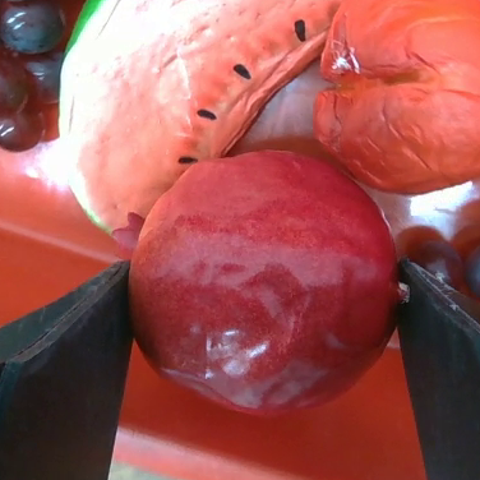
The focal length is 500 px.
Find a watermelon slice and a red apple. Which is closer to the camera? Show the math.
Watermelon slice: pixel (212, 13), depth ≈ 14.1 cm
Red apple: pixel (263, 282), depth ≈ 11.3 cm
Comparison: 11.3 < 14.1
Closer to the camera: red apple
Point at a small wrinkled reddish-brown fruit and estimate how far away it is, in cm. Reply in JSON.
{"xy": [447, 93], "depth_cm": 11.4}
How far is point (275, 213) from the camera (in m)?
0.119
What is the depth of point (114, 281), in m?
0.125
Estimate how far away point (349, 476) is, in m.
0.137
